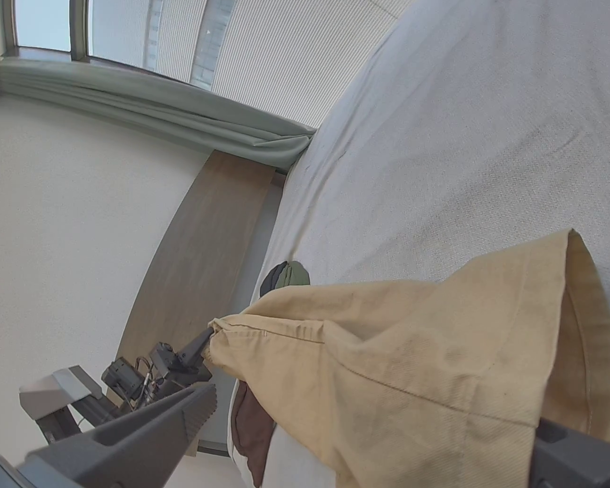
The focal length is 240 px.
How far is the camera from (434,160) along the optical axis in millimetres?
255

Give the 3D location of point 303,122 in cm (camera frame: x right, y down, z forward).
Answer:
(-1.7, -66.4, 127.6)

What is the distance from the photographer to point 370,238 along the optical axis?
33.5 centimetres

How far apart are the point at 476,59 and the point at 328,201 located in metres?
0.403

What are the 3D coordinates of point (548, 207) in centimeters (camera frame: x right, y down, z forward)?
(16.1, -2.8, 11.7)

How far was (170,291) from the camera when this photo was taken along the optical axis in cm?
96.6

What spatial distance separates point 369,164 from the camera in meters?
0.430

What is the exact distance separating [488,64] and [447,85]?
7.0 centimetres

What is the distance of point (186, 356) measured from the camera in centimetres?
35.4

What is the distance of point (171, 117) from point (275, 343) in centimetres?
139.5

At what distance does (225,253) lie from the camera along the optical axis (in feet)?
3.701

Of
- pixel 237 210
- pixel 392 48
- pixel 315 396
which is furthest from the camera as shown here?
pixel 237 210

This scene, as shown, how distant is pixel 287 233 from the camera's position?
0.823 metres

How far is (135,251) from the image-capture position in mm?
1018

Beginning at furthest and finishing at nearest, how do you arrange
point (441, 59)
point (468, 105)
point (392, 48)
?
point (392, 48) > point (441, 59) > point (468, 105)

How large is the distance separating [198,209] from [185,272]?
0.334 m

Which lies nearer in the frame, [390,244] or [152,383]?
[390,244]

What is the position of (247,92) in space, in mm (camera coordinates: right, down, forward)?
(-315, -802, 1184)

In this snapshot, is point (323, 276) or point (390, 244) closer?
point (390, 244)

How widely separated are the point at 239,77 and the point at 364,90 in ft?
2.564

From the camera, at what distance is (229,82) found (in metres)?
1.150

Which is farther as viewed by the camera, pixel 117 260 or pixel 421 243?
pixel 117 260

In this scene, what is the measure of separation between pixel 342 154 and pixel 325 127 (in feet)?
1.713
